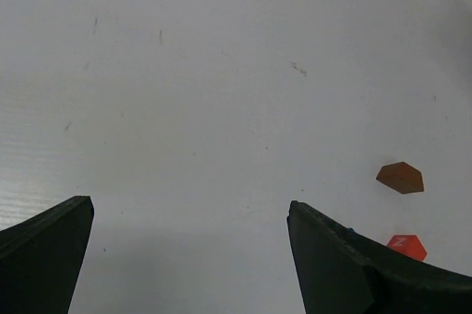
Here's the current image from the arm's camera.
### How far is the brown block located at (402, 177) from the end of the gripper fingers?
About 38.7 cm.

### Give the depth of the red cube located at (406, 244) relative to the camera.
About 43.2 cm.

